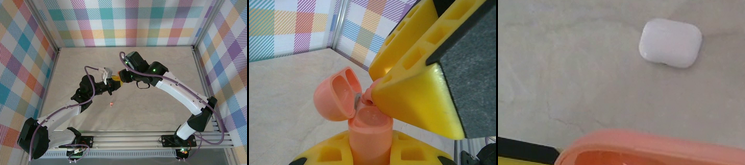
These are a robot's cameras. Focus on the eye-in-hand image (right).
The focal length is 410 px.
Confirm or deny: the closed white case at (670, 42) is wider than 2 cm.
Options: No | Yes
Yes
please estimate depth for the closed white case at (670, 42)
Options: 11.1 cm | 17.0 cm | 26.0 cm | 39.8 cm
39.8 cm
